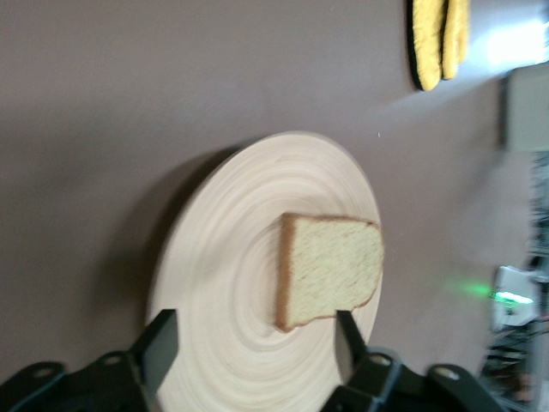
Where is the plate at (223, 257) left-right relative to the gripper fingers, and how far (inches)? left: 1.4
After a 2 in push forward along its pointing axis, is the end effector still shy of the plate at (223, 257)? Yes.
